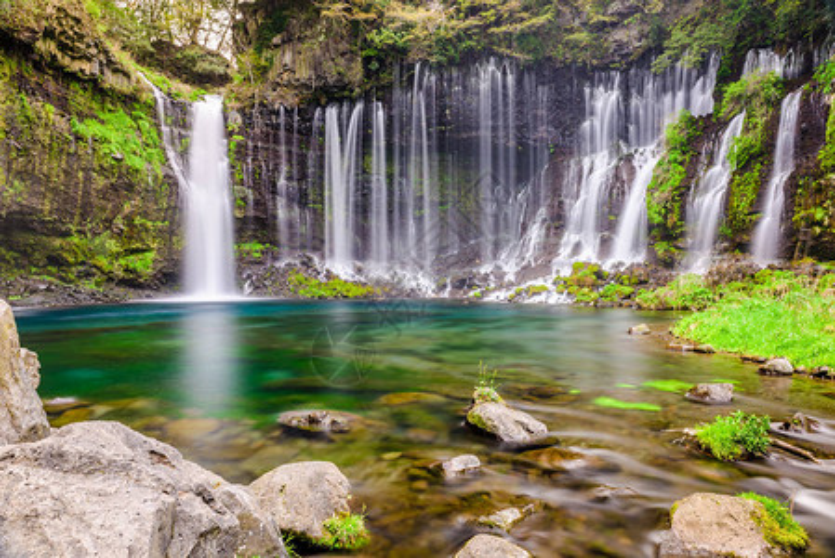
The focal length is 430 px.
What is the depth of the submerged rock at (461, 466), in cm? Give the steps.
Opposite edges: (441, 470), (480, 459)
Real span: about 32.4 cm
Apparent span = sqrt((480 - 441)^2 + (470 - 459)^2) = 41 px
Distance = focal length * real span / apparent span = 430 * 32.4 / 41 = 339.8 cm
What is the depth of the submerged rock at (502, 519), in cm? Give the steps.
Opposite edges: (478, 523), (534, 504)
Real span: about 37.8 cm
Apparent span = sqrt((534 - 478)^2 + (523 - 504)^2) = 59 px
Distance = focal length * real span / apparent span = 430 * 37.8 / 59 = 275.5 cm
